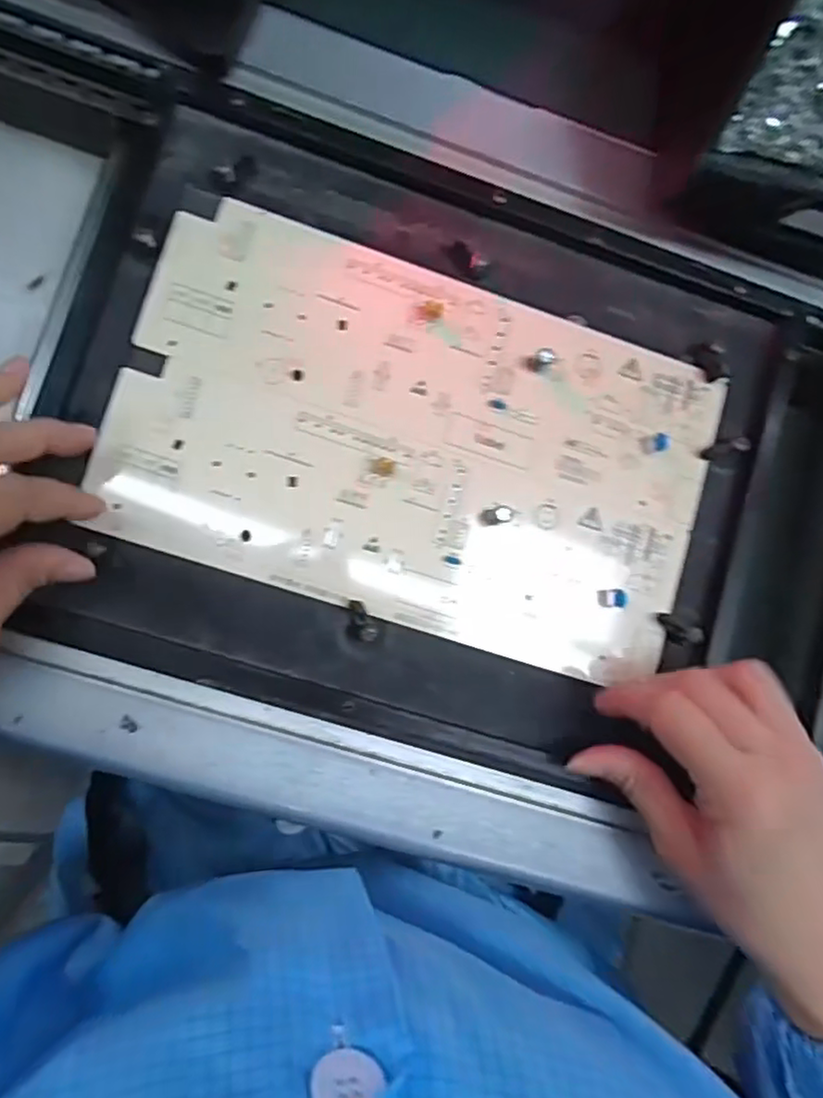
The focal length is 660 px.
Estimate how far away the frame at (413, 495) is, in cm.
32.3
